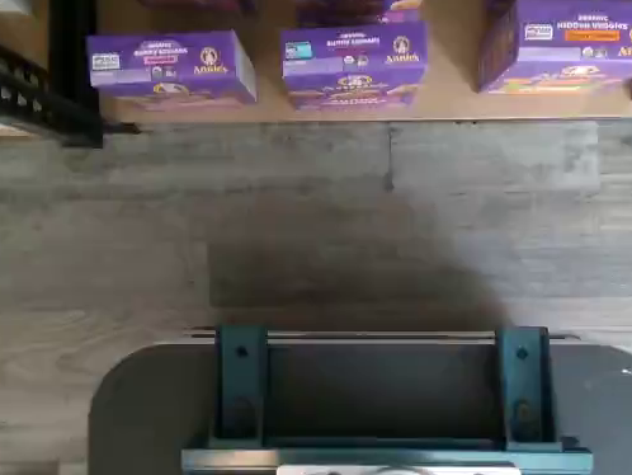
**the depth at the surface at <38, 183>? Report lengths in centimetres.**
101.8 cm.

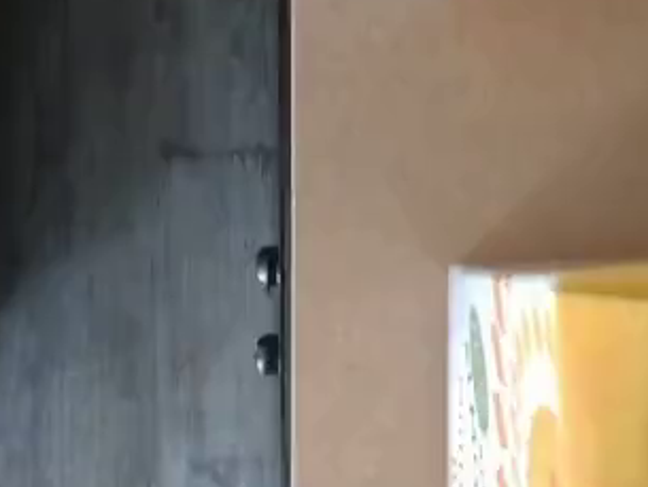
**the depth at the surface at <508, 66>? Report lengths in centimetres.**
25.1 cm.

